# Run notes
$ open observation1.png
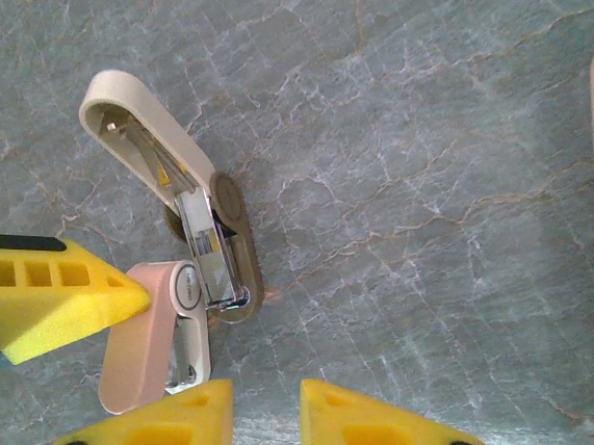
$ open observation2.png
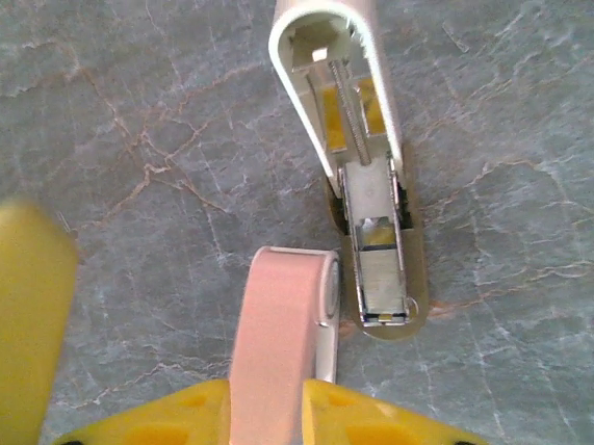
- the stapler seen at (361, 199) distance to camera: 12.7 centimetres
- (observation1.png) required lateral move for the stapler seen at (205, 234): Left
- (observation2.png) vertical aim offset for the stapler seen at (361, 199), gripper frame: Up: 3.0 centimetres
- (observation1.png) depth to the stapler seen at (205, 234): 17.6 centimetres
